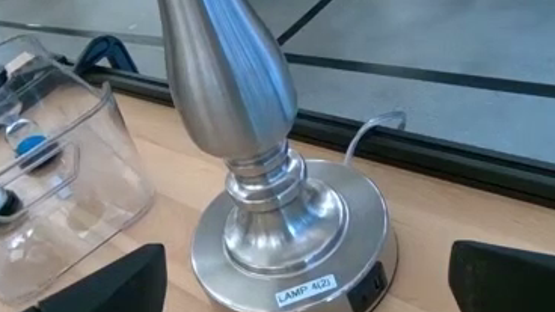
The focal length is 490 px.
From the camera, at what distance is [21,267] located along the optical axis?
0.360 m

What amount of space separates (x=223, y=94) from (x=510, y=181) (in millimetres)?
201

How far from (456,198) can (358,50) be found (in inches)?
77.64

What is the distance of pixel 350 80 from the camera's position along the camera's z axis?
6.711 feet

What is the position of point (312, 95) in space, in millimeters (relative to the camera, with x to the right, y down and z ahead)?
(144, -247, 2040)

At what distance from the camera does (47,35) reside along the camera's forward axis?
3381 millimetres

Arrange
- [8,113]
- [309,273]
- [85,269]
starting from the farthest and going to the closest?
[8,113]
[85,269]
[309,273]

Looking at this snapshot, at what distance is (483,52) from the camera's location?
6.406ft

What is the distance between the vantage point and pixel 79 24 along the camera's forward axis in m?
3.391

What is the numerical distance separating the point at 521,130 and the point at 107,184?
4.926 ft

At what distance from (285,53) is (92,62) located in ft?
5.947

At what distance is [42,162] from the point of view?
0.324 m

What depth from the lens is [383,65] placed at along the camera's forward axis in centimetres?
206.9

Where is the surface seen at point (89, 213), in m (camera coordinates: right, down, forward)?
(-0.145, 0.044, 0.373)

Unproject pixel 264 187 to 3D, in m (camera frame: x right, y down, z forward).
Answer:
(-0.007, 0.017, 0.264)

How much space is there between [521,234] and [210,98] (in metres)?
0.206

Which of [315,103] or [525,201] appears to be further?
[315,103]

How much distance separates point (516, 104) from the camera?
5.473 ft

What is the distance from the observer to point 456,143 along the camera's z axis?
0.346 meters

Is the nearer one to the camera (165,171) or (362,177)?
(362,177)

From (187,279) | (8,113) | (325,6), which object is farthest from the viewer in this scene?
(325,6)

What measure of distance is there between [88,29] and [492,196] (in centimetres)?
336.8

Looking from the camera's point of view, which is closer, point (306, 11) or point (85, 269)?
point (85, 269)
